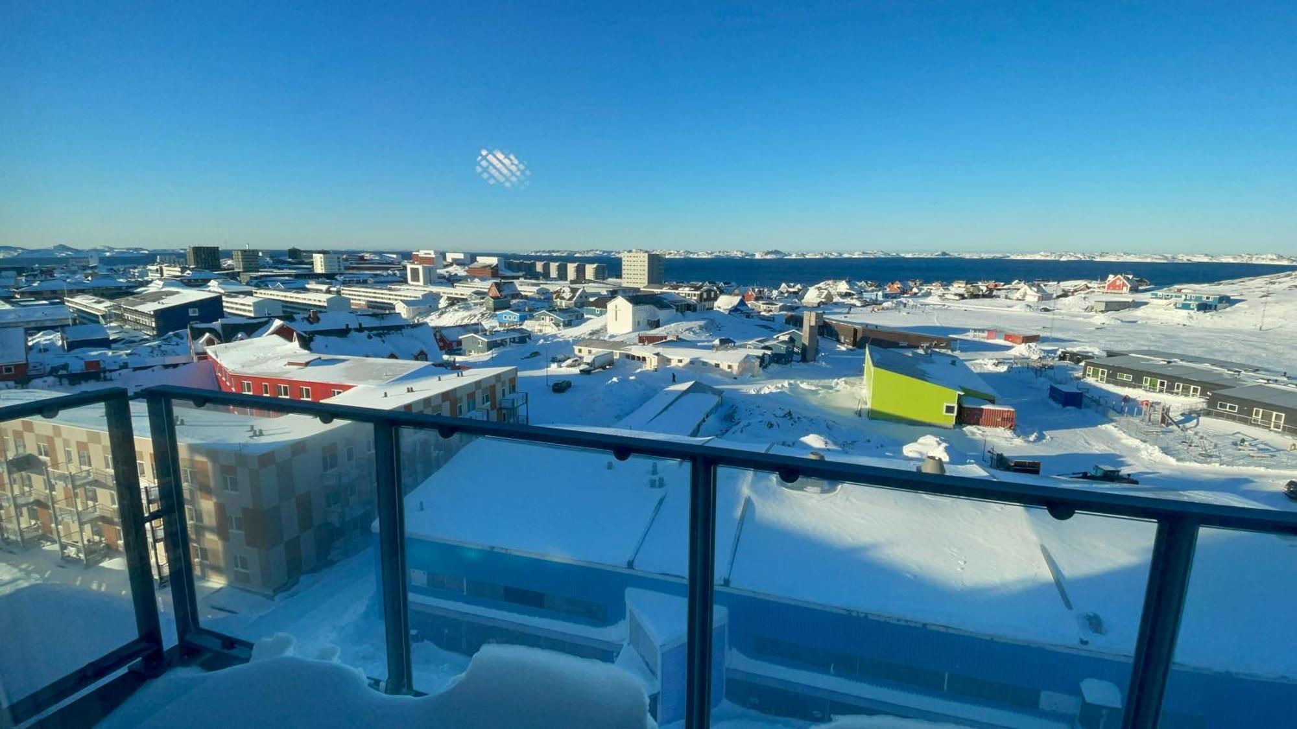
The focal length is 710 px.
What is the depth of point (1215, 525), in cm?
156.3
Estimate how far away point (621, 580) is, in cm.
220.6
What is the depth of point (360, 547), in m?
2.365
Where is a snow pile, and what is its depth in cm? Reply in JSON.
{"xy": [362, 705], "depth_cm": 211.3}
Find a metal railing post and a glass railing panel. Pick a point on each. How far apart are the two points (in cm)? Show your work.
Metal railing post: at (132, 529), depth ~ 247.8 cm
Glass railing panel: at (922, 608), depth ~ 191.5 cm
Offset across the image ~ 253.4 cm
Depth offset = 247.8 - 191.5 = 56.3 cm
Total distance = sqrt(offset across the image**2 + depth offset**2) = sqrt(253.4**2 + 56.3**2) = 259.6 cm
